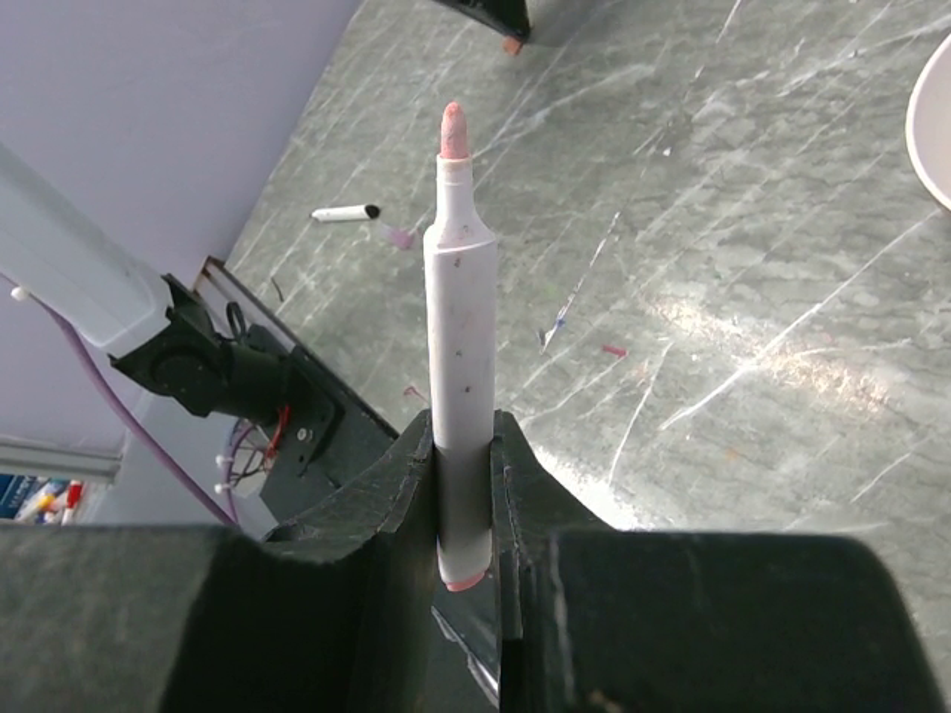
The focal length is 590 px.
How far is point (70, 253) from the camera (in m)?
0.374
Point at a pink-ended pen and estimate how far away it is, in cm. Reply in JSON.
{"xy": [461, 251], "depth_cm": 9.9}
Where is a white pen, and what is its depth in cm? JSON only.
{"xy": [367, 211], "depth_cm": 54.3}
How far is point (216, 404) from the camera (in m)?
0.490
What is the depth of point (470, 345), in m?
0.108
